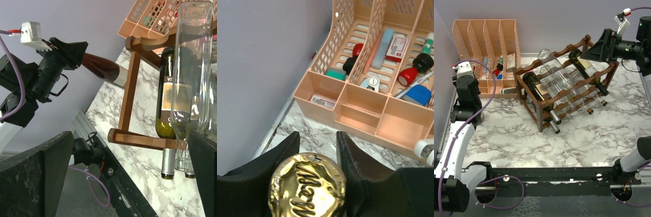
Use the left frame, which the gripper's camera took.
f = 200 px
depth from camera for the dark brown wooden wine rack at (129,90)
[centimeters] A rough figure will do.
42cm.
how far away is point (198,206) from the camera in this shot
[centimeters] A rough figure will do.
48cm.
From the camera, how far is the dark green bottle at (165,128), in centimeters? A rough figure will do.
40cm.
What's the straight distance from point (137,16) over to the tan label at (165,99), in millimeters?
507mm.
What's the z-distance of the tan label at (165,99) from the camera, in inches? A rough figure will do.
16in.
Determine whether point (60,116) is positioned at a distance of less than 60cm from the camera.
No.
